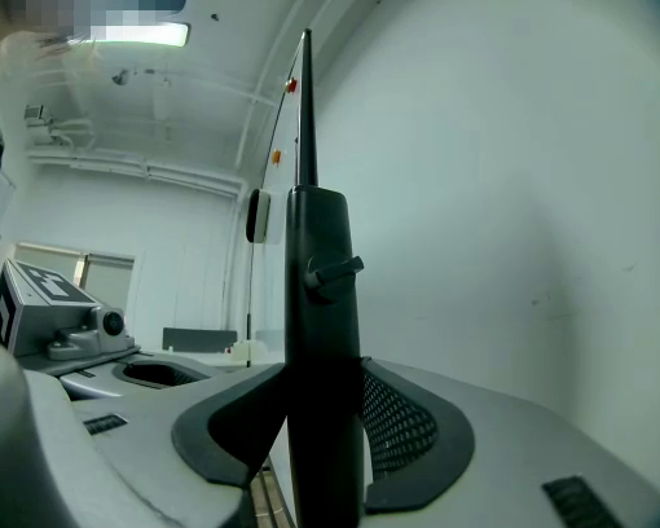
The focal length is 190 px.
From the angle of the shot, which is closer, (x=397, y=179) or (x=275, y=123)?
(x=397, y=179)

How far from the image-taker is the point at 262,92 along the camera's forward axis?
1455 millimetres

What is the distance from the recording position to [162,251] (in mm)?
1657

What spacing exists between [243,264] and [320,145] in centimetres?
151.7

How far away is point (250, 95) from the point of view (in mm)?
1235

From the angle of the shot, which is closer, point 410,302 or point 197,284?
point 410,302

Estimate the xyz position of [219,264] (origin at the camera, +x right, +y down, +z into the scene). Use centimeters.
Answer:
(-120.8, 0.7, 196.5)

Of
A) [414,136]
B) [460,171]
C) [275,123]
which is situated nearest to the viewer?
[460,171]

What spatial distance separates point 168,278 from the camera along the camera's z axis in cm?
163.8

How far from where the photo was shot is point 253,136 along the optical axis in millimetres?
1902

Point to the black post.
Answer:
[321, 259]

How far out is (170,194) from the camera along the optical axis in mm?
1794

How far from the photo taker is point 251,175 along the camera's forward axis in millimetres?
2196

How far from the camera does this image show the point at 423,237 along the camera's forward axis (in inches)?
21.38

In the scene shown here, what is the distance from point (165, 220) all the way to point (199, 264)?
64.9 cm

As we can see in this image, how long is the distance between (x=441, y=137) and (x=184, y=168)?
2288mm

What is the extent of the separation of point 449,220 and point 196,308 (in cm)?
216.6

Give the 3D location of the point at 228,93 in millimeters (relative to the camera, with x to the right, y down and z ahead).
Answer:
(-1007, -1711, 1452)
